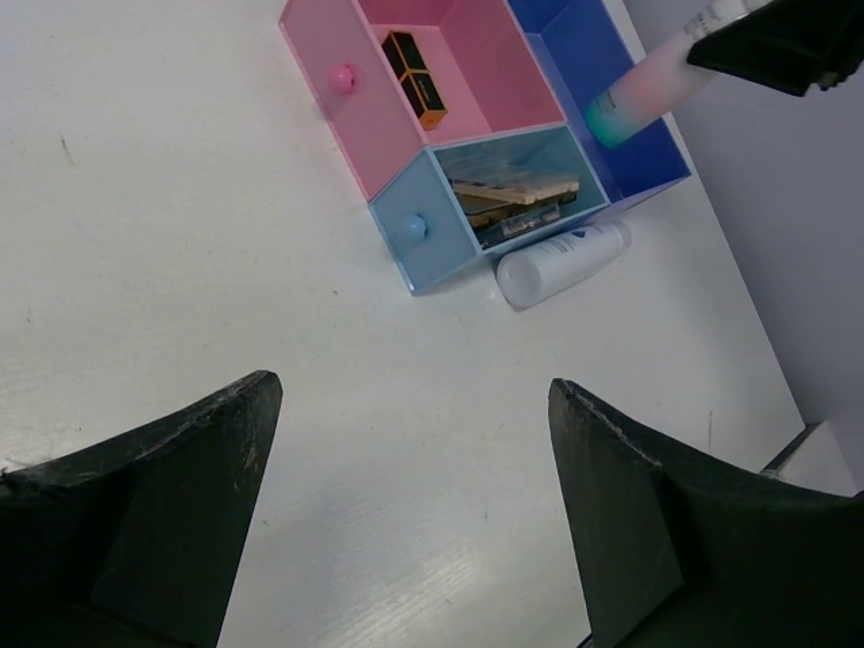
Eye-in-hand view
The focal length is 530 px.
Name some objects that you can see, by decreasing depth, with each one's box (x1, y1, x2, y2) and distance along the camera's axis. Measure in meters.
- colorful desk organizer: [279, 0, 688, 294]; 0.443 m
- white bottle: [497, 223, 632, 309]; 0.406 m
- small black orange box: [382, 31, 447, 131]; 0.405 m

